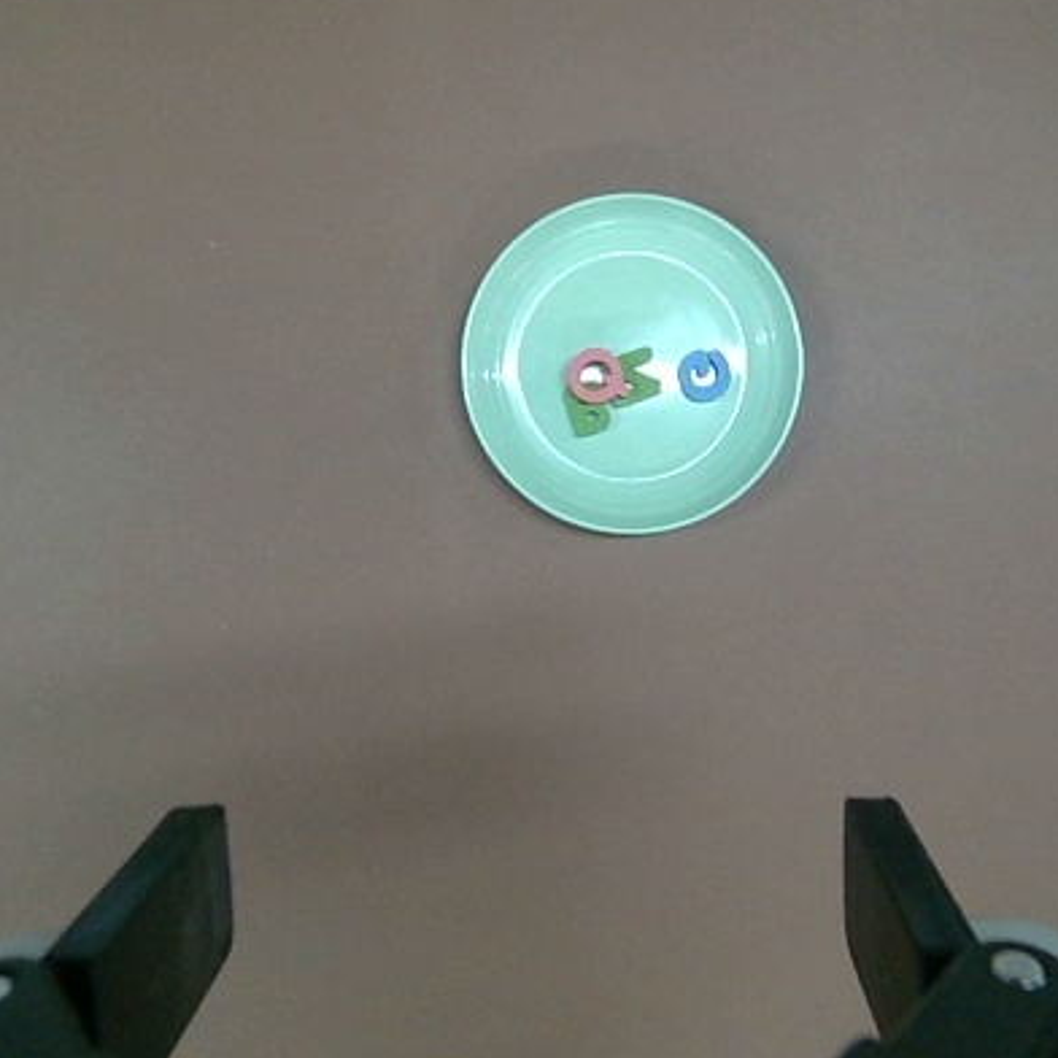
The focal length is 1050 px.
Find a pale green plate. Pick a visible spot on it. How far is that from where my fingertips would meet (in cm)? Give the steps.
Where the fingertips would meet: at (537, 819), depth ≈ 16.4 cm
Pale green plate: at (619, 273), depth ≈ 62.4 cm
Ahead = object depth - fingertip depth = 62.4 - 16.4 = 46.0 cm
Right of the fingertips ≈ 1.9 cm
Down from the fingertips ≈ -15.8 cm
Distance = √(ahead² + right² + down²) = √(46.0² + 1.9² + (-15.8)²) = 48.7 cm
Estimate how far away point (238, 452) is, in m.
0.628
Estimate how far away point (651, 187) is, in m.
0.631
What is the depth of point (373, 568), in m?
0.625
